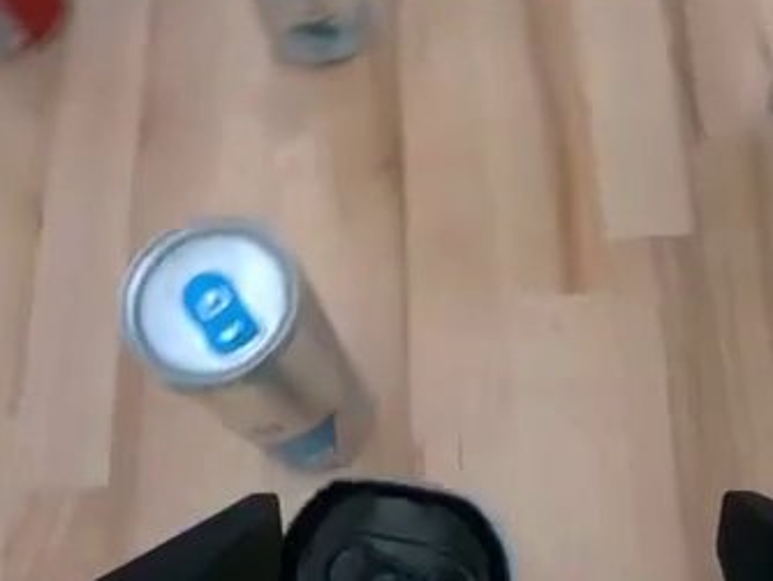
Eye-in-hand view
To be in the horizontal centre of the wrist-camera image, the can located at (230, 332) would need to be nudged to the right.
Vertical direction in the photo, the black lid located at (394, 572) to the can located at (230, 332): up.
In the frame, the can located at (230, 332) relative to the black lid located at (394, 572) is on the left.
